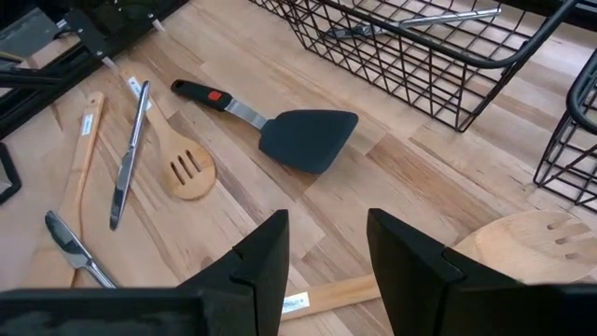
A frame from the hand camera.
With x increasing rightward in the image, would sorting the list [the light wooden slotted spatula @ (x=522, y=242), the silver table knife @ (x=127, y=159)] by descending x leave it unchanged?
Yes
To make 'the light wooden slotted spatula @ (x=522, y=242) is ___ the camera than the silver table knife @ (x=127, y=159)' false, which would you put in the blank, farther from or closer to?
Farther from
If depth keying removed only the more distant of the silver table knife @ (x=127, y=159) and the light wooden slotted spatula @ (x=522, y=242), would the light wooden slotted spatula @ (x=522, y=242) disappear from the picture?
No
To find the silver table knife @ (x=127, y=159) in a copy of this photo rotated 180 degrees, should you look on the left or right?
Right
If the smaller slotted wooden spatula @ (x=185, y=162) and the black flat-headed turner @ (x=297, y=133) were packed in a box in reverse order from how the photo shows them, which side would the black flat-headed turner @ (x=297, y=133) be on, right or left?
Left
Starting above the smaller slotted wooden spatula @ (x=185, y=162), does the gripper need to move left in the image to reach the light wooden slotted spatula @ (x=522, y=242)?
No
